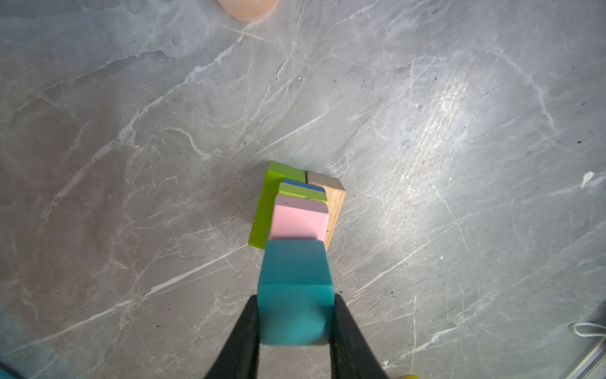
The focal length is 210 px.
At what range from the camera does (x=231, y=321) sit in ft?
0.76

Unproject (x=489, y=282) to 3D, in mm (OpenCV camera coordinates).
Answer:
(191, 89, 208)

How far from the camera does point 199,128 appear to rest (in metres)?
0.17

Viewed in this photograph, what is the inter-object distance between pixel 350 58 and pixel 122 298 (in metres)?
0.31

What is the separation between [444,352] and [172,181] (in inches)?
13.02

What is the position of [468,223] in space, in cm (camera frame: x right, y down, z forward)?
(15.6, 3.1, 19.1)

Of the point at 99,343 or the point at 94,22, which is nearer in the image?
the point at 94,22

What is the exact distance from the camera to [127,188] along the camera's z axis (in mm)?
190

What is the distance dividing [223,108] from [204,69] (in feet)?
0.09

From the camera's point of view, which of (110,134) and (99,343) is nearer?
(110,134)

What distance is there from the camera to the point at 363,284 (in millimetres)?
212

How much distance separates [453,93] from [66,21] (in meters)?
0.29

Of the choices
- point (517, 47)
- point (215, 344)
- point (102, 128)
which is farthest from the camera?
point (215, 344)

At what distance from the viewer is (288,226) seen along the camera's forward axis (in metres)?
0.11

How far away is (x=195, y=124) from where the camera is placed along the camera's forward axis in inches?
6.79

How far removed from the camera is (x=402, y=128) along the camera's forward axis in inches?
6.64

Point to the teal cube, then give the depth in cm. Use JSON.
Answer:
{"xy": [295, 272], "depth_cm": 8.8}

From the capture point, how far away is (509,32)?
14.9 centimetres
